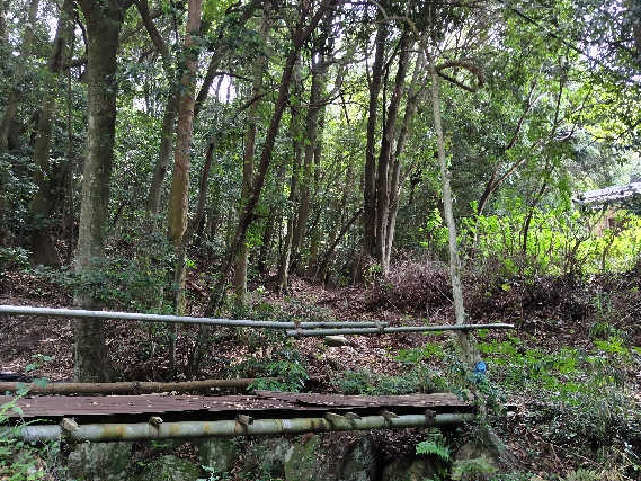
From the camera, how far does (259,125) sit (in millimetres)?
10537

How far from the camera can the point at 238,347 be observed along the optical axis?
8252 mm

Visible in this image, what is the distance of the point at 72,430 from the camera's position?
11.1 feet

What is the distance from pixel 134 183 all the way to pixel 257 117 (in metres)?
5.97

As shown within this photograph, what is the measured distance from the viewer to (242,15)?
7.80 metres

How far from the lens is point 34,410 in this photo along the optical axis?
3517 millimetres

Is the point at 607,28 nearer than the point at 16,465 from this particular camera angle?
No

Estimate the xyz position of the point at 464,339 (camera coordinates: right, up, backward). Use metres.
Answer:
(1.65, -1.13, -5.78)

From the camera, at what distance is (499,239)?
10769mm

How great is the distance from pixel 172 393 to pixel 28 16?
11.7 meters

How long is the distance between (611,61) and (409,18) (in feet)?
9.39

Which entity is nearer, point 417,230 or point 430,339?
point 430,339

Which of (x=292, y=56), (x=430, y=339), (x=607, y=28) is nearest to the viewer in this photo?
(x=607, y=28)

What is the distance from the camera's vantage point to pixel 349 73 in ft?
52.6

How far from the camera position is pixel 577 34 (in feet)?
15.2

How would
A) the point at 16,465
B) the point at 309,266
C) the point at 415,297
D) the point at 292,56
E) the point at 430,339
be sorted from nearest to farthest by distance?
the point at 16,465 → the point at 292,56 → the point at 430,339 → the point at 415,297 → the point at 309,266

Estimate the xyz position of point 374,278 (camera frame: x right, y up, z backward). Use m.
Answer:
(1.38, -0.98, -13.02)

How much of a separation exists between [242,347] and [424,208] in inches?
435

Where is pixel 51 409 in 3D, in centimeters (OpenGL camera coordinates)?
(-183, -116, -361)

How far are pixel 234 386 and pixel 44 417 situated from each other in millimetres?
4044

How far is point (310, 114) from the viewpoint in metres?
12.7

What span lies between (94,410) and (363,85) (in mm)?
12828
